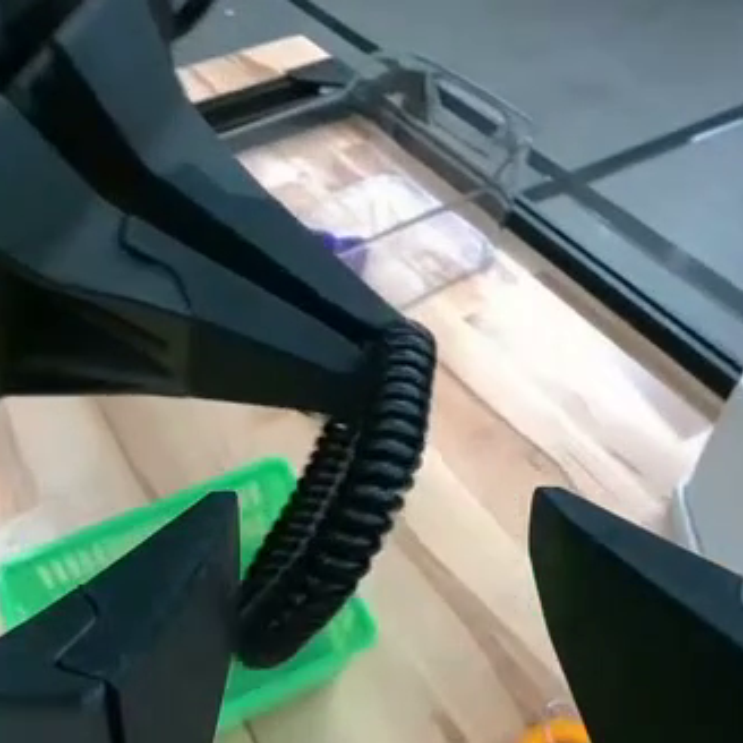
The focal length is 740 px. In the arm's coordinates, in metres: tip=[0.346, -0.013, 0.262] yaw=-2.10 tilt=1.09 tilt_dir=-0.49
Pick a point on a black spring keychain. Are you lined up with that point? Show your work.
Black spring keychain: pixel (345, 485)
Going straight down, the gripper lands at: (400, 527)
Gap right in the picture ≈ -0.008 m
Gap up in the picture ≈ 0.001 m
Picture right, in the arm's axes = (cos(yaw), sin(yaw)) = (cos(-2.10), sin(-2.10)) = (-0.505, -0.863)
Picture up, in the arm's axes = (-sin(yaw), cos(yaw)) = (0.863, -0.505)
Move = gap right * picture right + gap up * picture up = -0.008 * (-0.505, -0.863) + 0.001 * (0.863, -0.505) = (0.005, 0.006) m
New position = tip + move = (0.346, -0.013) + (0.005, 0.006) = (0.351, -0.007) m
Length of the move = sqrt(0.005^2 + 0.006^2) = 0.008 m
Lined up (within 0.02 m)? 0.008 < 0.02, so yes
